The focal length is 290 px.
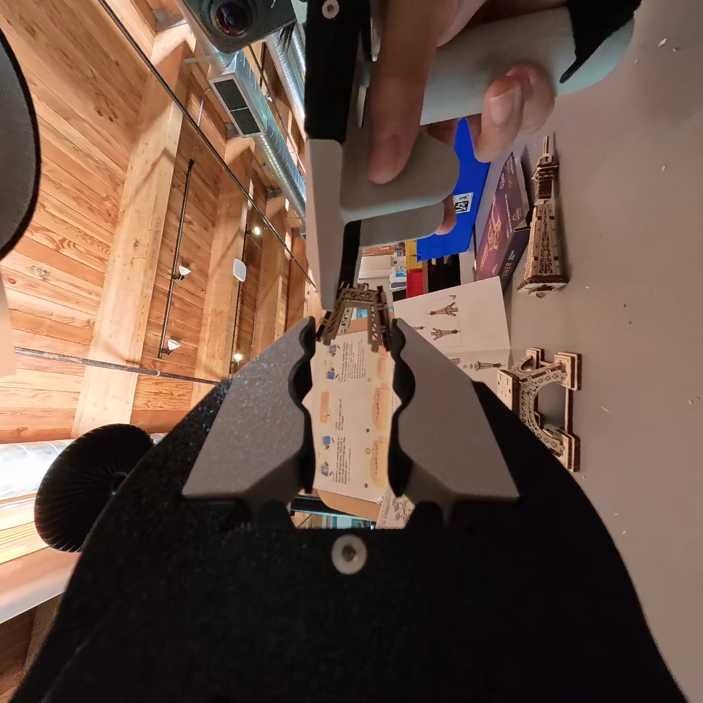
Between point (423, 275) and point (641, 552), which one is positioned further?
point (423, 275)

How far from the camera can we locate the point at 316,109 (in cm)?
10.6

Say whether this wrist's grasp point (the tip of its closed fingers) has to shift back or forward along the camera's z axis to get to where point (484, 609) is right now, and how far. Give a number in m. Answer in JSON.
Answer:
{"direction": "back", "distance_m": 0.109}

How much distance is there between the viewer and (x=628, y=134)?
157 mm

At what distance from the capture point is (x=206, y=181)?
3902mm

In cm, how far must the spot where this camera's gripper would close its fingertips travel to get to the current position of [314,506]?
83.9

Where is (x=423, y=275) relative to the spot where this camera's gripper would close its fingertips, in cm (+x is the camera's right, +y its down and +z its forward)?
(45.3, -46.6, 170.3)

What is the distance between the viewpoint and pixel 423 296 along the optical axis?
42.3 centimetres

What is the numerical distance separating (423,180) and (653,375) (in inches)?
5.67

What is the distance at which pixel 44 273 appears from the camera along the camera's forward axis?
7.055 feet

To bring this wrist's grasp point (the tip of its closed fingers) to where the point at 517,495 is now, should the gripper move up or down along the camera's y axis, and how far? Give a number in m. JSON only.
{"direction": "down", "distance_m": 0.045}

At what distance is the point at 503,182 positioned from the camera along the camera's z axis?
0.32m

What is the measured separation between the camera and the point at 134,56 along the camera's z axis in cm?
290.7

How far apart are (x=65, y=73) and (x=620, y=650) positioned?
3.92 metres

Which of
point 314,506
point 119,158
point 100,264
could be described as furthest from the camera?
point 119,158

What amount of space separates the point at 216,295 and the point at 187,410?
147.1cm

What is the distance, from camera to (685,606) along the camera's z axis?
0.13 metres

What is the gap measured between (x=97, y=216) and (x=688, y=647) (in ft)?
11.74

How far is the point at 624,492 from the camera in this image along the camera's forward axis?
6.42 inches

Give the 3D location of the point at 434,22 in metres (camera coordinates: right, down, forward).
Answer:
(0.029, -0.116, 0.104)

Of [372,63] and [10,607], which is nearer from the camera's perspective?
[372,63]

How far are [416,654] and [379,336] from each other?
10.5 centimetres

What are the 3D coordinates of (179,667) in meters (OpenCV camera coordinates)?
(-0.023, 0.042, 0.039)

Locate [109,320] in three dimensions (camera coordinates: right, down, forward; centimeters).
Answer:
(-202.8, -26.3, 247.4)

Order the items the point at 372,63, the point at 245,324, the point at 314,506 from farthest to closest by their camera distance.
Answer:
1. the point at 245,324
2. the point at 314,506
3. the point at 372,63

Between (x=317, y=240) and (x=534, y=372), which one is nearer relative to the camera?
(x=317, y=240)

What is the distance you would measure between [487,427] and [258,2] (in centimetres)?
21.9
